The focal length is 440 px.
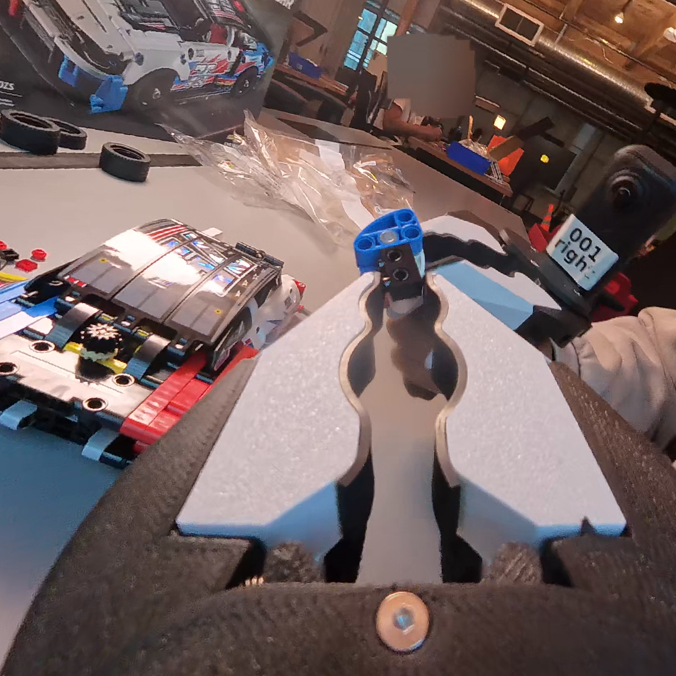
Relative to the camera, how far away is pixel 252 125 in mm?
616

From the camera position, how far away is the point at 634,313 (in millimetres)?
1116

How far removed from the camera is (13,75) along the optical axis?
1.577ft

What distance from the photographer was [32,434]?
0.217m

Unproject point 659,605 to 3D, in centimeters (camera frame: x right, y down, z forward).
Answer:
(4.0, 3.3, 5.1)

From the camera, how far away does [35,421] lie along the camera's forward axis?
21.1 cm

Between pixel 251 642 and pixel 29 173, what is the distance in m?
0.470

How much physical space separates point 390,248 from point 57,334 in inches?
5.66

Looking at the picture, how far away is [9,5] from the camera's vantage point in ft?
1.458

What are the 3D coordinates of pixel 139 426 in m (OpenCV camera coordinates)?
(-0.071, 0.032, 0.180)

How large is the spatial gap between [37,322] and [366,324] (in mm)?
161

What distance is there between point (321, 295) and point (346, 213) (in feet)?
0.744

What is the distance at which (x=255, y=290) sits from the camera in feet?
0.822

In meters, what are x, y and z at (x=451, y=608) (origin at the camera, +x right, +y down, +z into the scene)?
(0.014, 0.031, 0.051)

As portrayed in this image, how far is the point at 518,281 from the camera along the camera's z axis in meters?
0.196

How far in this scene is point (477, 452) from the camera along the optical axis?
0.073 metres
